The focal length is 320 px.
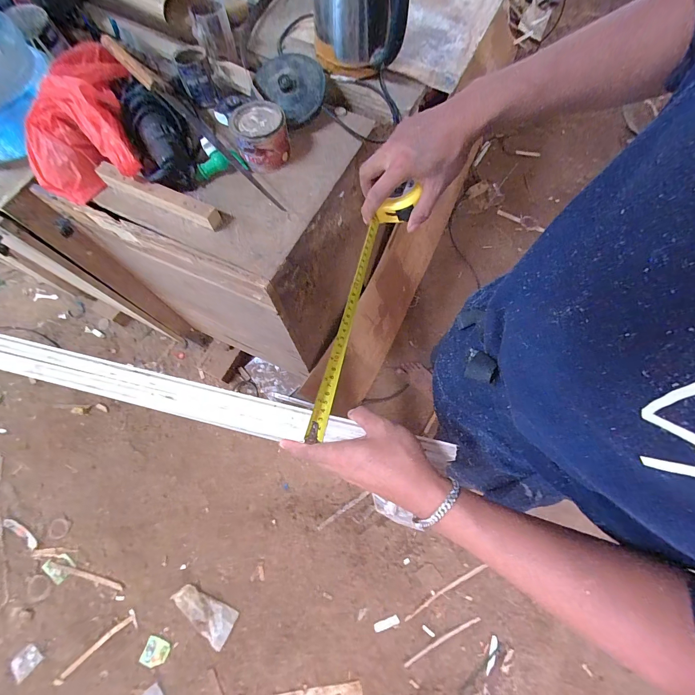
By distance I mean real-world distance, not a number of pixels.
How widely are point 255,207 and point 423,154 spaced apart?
0.349 metres

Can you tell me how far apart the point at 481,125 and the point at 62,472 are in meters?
1.761

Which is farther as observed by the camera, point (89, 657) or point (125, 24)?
point (89, 657)

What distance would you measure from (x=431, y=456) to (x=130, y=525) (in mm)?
1372

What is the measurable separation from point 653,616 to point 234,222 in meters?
0.697

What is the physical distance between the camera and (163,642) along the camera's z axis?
1.092 meters

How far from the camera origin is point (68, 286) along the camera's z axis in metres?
1.379

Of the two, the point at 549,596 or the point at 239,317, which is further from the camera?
the point at 239,317

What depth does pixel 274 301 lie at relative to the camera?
1.954 feet

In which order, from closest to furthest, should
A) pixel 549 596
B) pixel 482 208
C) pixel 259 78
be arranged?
pixel 549 596
pixel 259 78
pixel 482 208

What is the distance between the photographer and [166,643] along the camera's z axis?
3.583 feet

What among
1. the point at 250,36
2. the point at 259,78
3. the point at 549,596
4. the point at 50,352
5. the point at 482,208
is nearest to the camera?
the point at 549,596

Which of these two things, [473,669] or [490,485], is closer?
[490,485]

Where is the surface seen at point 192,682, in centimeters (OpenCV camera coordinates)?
(-50.5, 109.4, 105.3)

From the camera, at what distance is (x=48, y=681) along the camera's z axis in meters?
1.062

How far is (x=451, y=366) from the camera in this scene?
49.9 cm

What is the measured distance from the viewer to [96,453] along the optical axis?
1293mm

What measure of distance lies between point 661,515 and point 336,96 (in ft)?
2.679

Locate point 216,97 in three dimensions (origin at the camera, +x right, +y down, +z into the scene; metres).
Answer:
(-0.281, -0.535, 0.690)

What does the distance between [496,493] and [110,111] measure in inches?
35.56

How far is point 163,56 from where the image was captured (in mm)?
781

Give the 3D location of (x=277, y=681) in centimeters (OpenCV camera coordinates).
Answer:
(-22.6, 108.5, 104.8)

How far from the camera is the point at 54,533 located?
4.040ft
